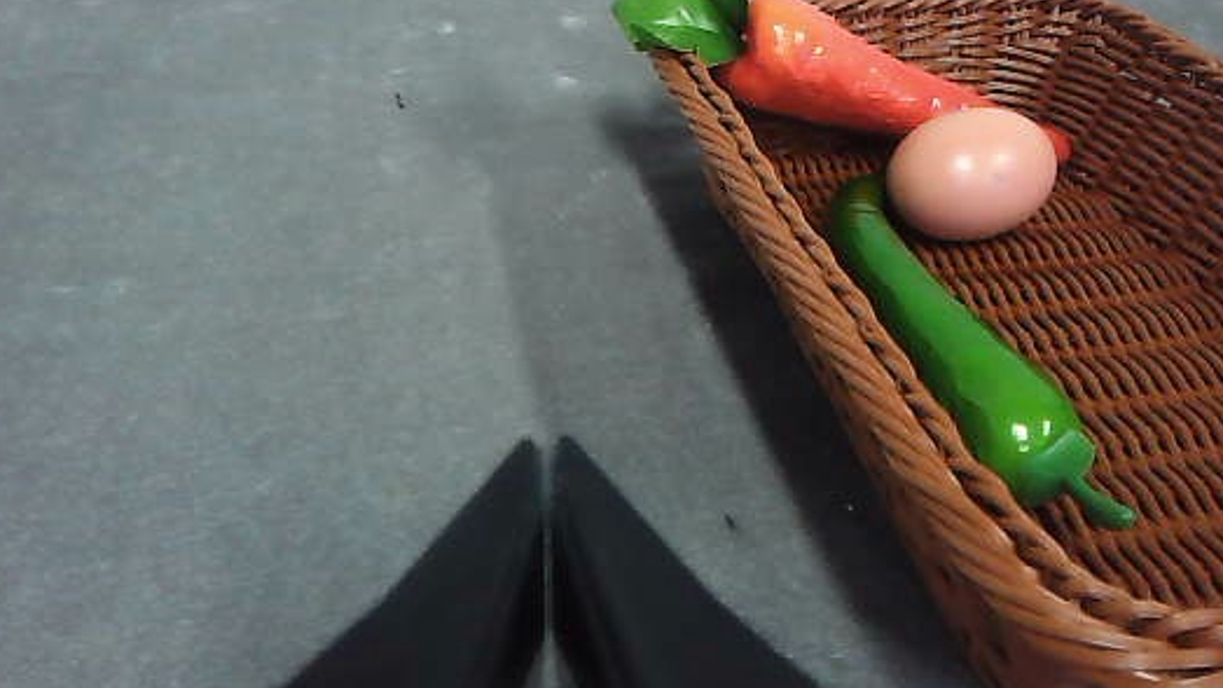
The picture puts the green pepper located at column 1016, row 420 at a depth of 253 millimetres.
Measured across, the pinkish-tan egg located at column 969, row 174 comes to 55 millimetres.
